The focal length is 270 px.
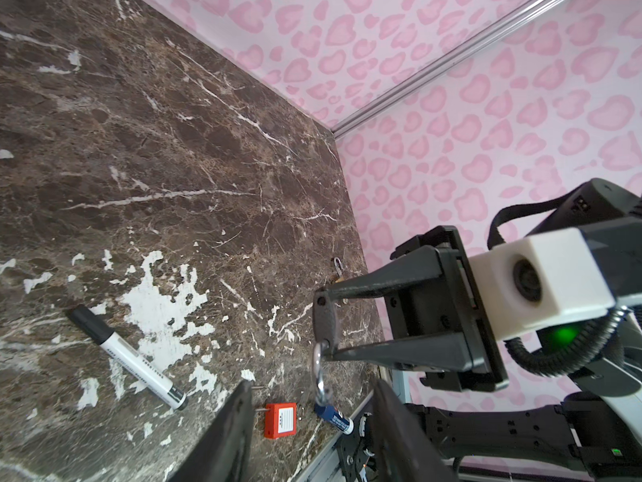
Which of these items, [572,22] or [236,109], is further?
[572,22]

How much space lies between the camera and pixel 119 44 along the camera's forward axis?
351 millimetres

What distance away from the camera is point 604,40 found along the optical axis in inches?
24.75

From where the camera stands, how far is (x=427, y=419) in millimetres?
477

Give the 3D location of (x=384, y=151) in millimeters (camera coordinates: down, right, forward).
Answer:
(-273, 204, 889)

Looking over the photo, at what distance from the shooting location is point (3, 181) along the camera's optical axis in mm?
224

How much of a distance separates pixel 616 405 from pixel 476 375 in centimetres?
21.5

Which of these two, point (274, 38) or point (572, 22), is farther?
point (572, 22)

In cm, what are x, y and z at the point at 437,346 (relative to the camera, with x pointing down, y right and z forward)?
(5.7, 6.7, 16.0)

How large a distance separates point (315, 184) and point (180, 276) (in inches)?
17.14

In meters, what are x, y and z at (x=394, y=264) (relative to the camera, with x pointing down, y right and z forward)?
(0.014, 0.047, 0.176)

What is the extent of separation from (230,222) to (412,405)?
0.451 m

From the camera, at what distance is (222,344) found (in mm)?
357

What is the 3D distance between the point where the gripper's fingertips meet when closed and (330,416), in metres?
0.439

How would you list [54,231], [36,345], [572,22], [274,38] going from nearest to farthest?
[36,345] → [54,231] → [274,38] → [572,22]

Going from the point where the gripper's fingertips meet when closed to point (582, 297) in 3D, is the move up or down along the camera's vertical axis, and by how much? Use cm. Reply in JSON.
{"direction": "up", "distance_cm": 3.1}

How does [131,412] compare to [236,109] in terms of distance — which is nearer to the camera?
[131,412]

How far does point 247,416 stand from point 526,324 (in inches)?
5.31

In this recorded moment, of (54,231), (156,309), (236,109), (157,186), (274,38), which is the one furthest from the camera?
(274,38)

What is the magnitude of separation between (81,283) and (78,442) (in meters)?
0.128

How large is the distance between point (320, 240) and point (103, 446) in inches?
19.08

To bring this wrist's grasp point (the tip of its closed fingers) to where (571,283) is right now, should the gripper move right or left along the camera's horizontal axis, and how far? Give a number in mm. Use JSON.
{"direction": "right", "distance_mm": 104}

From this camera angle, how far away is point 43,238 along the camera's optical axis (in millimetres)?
236

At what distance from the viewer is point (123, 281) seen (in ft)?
0.921

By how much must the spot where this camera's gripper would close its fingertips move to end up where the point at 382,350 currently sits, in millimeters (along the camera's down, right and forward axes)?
(9, 40, 65)

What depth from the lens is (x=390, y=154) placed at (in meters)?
0.877

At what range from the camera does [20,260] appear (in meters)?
0.220
